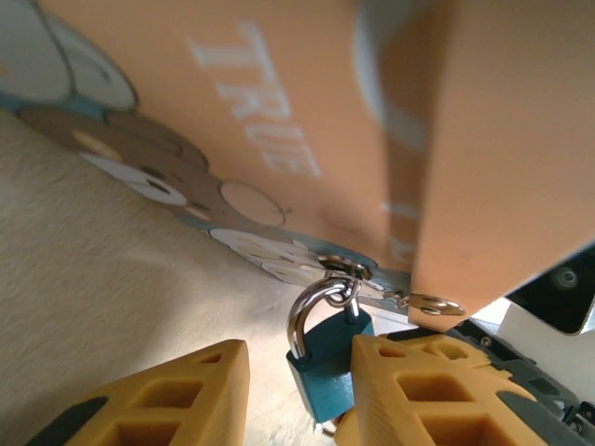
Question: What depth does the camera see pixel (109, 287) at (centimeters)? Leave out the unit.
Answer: 7.6

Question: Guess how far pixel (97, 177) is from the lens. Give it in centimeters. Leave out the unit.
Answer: 6.8

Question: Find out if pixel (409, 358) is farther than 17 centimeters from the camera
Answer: No.

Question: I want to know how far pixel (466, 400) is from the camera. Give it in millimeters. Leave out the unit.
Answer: 61

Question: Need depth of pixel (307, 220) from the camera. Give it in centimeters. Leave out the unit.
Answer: 6.8

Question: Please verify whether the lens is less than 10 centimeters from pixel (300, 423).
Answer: No.

